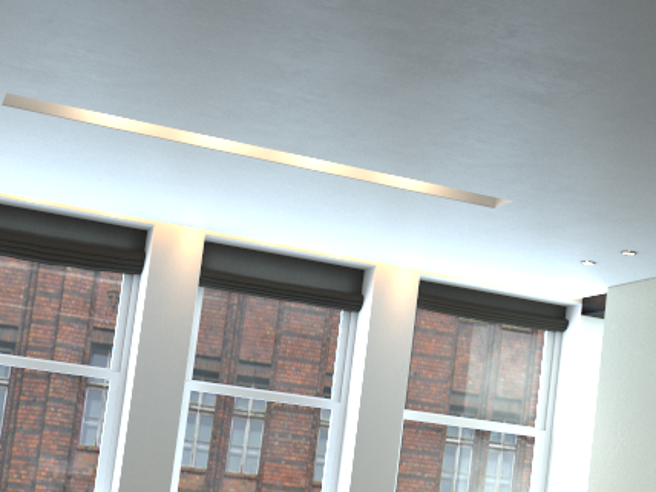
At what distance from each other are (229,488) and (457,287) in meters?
2.65

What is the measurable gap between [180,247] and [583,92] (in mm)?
5391

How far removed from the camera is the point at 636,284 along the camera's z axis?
10533mm

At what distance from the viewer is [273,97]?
6918 millimetres

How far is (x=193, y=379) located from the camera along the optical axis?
1122 centimetres

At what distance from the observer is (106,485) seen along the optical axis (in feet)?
35.6

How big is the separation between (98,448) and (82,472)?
0.23 m

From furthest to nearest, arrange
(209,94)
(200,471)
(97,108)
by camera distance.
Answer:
(200,471), (97,108), (209,94)

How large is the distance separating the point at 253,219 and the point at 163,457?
6.70ft

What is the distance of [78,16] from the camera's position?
613 centimetres

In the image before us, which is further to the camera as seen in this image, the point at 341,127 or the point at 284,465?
the point at 284,465

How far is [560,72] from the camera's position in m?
5.90

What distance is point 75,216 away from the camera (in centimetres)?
1100

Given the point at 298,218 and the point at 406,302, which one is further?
the point at 406,302

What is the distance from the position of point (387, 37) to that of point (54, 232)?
574 cm

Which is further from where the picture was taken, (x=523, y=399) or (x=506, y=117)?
(x=523, y=399)

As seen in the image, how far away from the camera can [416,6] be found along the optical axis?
5.39m

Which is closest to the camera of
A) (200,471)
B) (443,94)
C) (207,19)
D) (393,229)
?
(207,19)

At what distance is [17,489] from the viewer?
34.9 feet

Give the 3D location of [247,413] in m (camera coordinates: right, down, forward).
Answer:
(-0.66, 1.38, 11.27)

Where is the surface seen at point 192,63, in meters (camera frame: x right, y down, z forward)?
(-0.62, -0.84, 6.56)

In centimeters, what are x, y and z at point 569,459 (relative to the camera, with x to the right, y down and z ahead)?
(212, 187, 1174)

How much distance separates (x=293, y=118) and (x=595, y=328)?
18.2 feet
